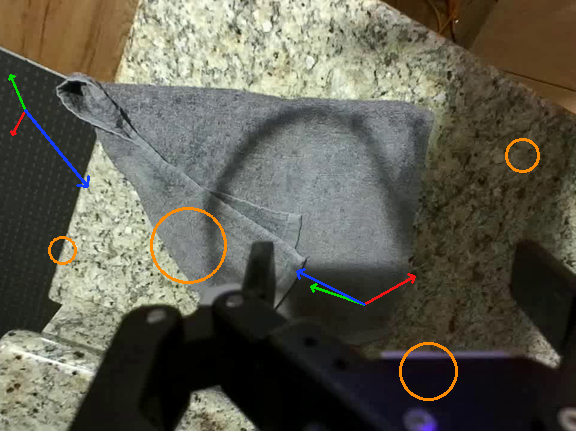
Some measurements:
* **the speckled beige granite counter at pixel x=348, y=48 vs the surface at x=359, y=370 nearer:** the surface at x=359, y=370
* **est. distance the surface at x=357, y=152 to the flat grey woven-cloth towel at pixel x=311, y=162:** 5 centimetres
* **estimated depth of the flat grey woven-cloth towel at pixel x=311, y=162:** 52 centimetres
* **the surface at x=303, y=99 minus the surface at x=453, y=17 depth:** -51 centimetres
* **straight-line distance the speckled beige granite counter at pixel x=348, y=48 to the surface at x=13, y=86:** 131 centimetres
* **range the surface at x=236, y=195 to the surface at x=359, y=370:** 45 centimetres
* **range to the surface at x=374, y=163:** 51 centimetres
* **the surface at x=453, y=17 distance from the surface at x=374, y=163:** 68 centimetres
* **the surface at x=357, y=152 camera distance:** 51 centimetres
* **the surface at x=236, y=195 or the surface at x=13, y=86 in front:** the surface at x=236, y=195
